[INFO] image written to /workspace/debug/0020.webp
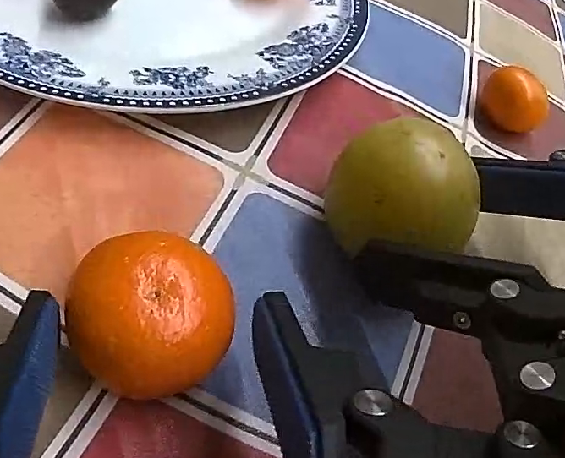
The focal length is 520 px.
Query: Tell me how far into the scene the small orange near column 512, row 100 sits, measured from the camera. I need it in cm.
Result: 21.4 cm.
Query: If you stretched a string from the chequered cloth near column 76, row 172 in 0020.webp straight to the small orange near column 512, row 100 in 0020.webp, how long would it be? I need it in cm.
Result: 18.5 cm.
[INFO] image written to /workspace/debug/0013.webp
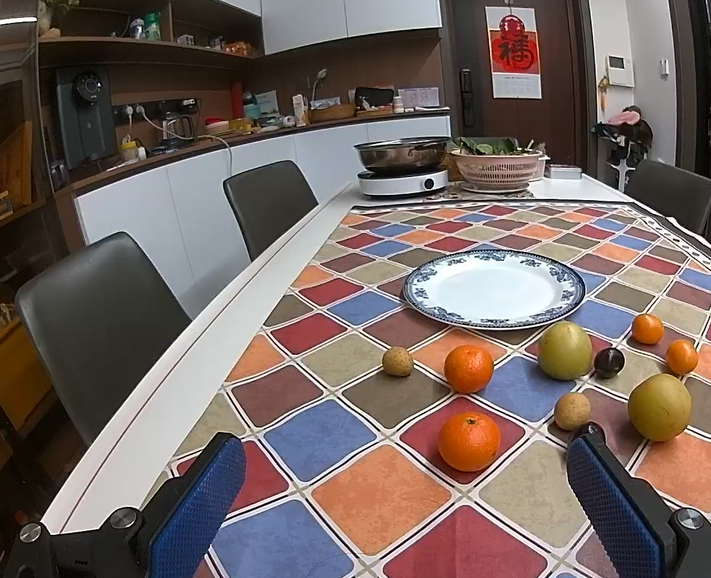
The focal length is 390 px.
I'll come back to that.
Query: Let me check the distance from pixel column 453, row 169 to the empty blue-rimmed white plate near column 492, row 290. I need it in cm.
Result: 72.0 cm.
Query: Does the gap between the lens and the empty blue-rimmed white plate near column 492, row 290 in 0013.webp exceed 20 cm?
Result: Yes.
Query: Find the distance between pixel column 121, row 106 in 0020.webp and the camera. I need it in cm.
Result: 15.6 cm.
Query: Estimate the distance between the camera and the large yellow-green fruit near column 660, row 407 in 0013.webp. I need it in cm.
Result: 19.0 cm.
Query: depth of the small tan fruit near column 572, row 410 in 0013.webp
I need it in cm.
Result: 22.8 cm.
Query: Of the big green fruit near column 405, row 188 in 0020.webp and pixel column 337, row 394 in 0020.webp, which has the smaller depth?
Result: Pixel column 337, row 394 in 0020.webp.
